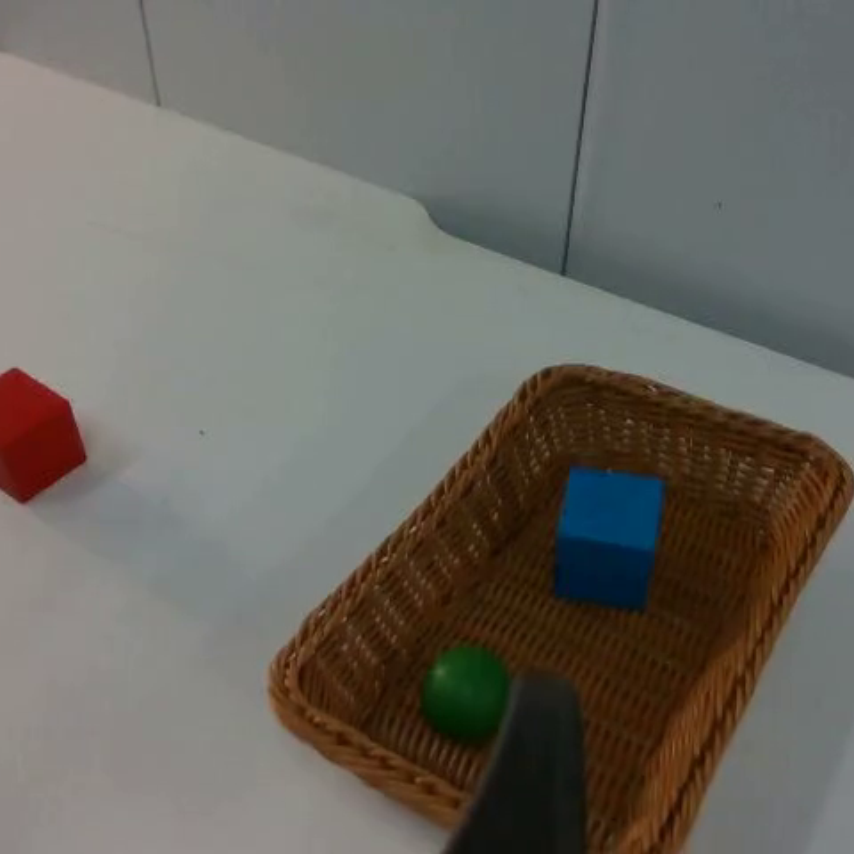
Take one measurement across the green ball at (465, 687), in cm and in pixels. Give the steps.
True span ≈ 4.2 cm
Endpoints: (453, 737), (475, 649)
Apparent span = √((475 − 453)² + (737 − 649)²) = 91 px
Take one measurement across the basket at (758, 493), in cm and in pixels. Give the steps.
True span ≈ 18.7 cm
Endpoints: (406, 521), (751, 691)
Apparent span = √((751 − 406)² + (691 − 521)²) = 385 px
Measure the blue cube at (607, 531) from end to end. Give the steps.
True span ≈ 6.8 cm
Endpoints: (596, 602), (617, 474)
Apparent span = √((617 − 596)² + (602 − 474)²) = 130 px
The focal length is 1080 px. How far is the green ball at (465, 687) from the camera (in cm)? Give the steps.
Depth = focal length × true span / apparent span = 1080 × 4.2 / 91 = 49.8 cm
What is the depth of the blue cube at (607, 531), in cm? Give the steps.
Depth = focal length × true span / apparent span = 1080 × 6.8 / 130 = 56.5 cm
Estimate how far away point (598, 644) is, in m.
0.559
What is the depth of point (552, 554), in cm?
60.1
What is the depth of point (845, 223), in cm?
70.9
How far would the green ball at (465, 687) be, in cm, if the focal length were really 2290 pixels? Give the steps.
Depth = focal length × true span / apparent span = 2290 × 4.2 / 91 = 105.7 cm
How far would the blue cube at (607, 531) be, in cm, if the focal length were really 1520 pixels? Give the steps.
Depth = focal length × true span / apparent span = 1520 × 6.8 / 130 = 79.5 cm
